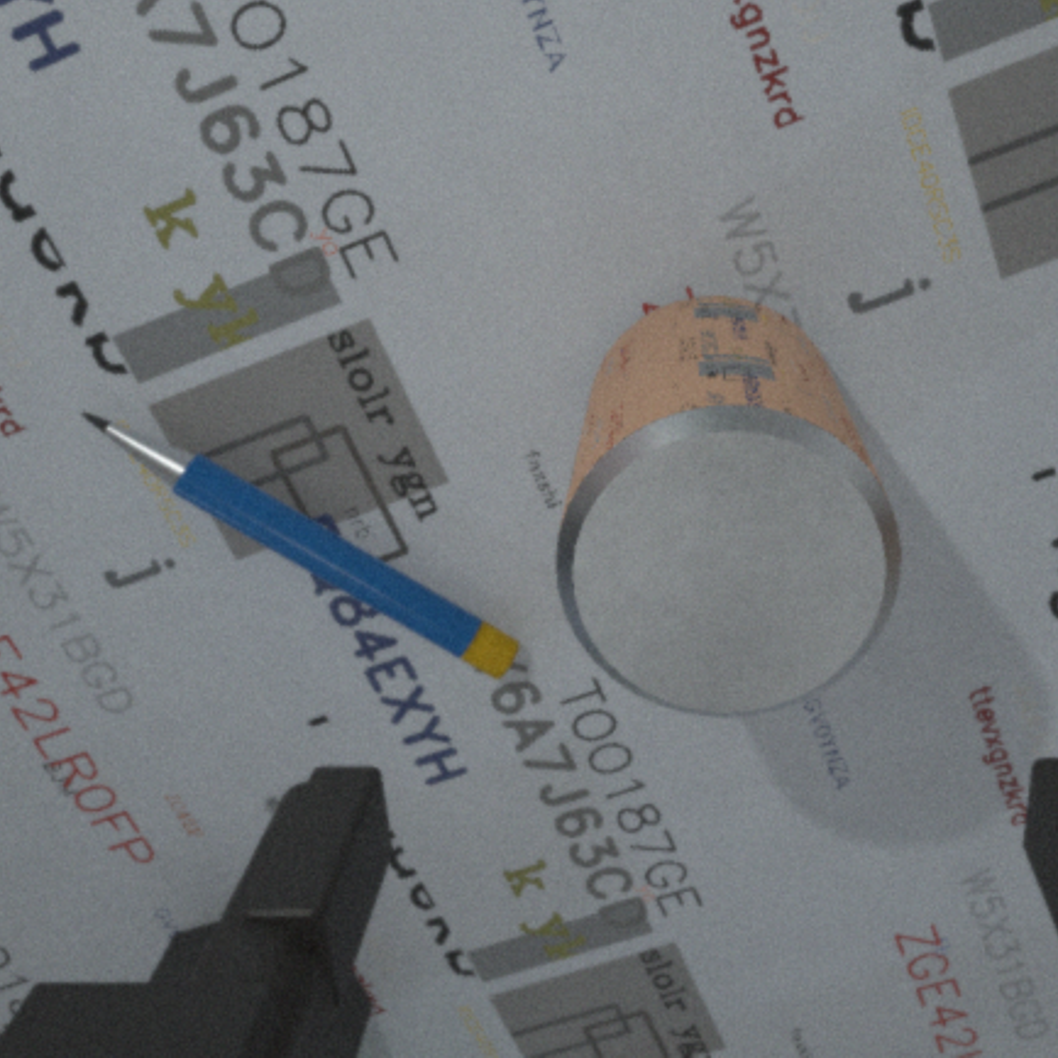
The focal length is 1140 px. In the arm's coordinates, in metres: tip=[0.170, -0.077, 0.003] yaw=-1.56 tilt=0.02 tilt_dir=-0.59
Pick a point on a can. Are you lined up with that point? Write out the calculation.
Can: pixel (724, 516)
Where the gripper would land: (692, 513)
Offset right in the picture ≈ 0.007 m
Offset up in the picture ≈ -0.001 m
Picture right, in the arm's axes = (cos(yaw), sin(yaw)) = (cos(-1.56), sin(-1.56)) = (0.011, -1.000)
Picture up, in the arm's axes = (-sin(yaw), cos(yaw)) = (1.000, 0.011)
Move = offset right * picture right + offset up * picture up = 0.007 * (0.011, -1.000) + (-0.001) * (1.000, 0.011) = (-0.001, -0.007) m
Goal = tip + move = (0.170, -0.077) + (-0.001, -0.007) = (0.169, -0.084) m
Distance to move = sqrt((-0.001)^2 + (-0.007)^2) = 0.007 m
Lined up (within 0.02 m)? 0.007 < 0.02, so yes
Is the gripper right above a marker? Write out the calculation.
Marker: pixel (318, 550)
Where the gripper would land: (692, 513)
Offset right in the picture ≈ -0.114 m
Offset up in the picture ≈ -0.051 m
Picture right, in the arm's axes = (cos(yaw), sin(yaw)) = (cos(-1.56), sin(-1.56)) = (0.011, -1.000)
Picture up, in the arm's axes = (-sin(yaw), cos(yaw)) = (1.000, 0.011)
Move = offset right * picture right + offset up * picture up = -0.114 * (0.011, -1.000) + (-0.051) * (1.000, 0.011) = (-0.052, 0.113) m
Goal = tip + move = (0.170, -0.077) + (-0.052, 0.113) = (0.118, 0.036) m
Distance to move = sqrt((-0.052)^2 + 0.113^2) = 0.124 m
Lined up (within 0.02 m)? 0.124 >= 0.02, so no
